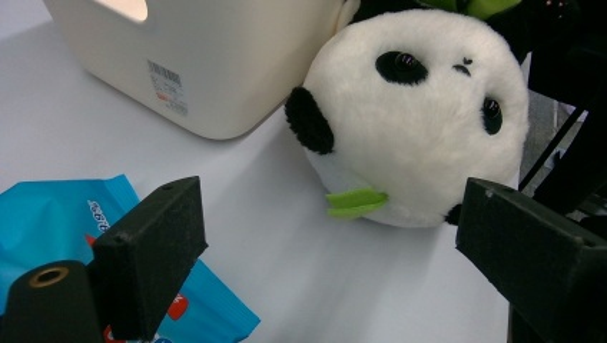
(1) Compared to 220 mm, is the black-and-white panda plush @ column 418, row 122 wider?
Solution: nope
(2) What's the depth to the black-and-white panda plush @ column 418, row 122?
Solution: 14.4 cm
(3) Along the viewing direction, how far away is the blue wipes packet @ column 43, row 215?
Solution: 12.0 cm
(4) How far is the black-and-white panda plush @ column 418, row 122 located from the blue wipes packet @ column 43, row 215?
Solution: 16.2 cm
